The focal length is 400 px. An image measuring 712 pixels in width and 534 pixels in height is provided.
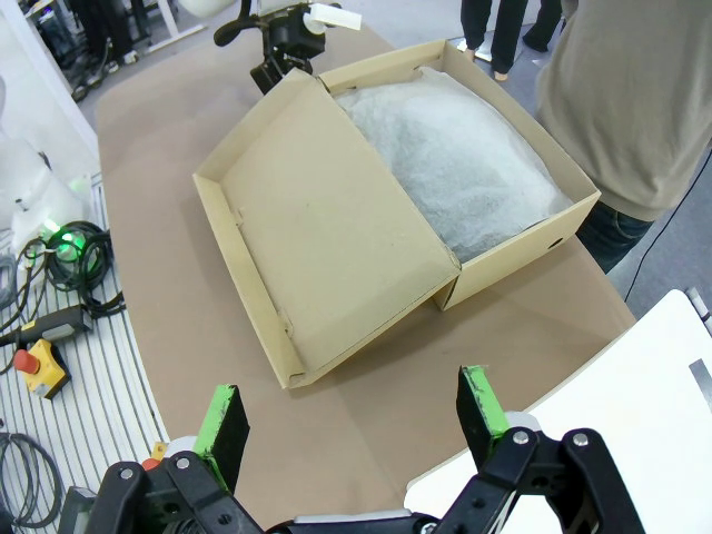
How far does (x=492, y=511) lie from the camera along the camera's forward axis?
0.073m

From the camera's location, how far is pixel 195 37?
2.316 m

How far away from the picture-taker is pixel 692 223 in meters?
1.469

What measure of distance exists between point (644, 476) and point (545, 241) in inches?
11.62

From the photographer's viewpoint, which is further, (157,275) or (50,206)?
(50,206)

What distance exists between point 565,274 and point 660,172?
0.846 feet

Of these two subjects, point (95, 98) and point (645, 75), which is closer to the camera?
point (645, 75)

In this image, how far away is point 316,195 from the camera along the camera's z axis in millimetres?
464

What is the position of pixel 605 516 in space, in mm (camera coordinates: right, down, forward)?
(54, 53, 64)

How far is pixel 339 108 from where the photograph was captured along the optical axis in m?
0.460

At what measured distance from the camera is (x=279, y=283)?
491mm

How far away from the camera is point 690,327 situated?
309mm

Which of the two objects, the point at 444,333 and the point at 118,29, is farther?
the point at 118,29

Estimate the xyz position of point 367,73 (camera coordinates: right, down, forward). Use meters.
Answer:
(0.016, -0.288, 0.525)

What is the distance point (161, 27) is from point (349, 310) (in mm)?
3213

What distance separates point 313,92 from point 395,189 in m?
0.194

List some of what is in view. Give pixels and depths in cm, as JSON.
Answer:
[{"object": "lid", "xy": [322, 244], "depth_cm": 45.3}]

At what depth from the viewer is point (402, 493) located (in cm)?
38.7
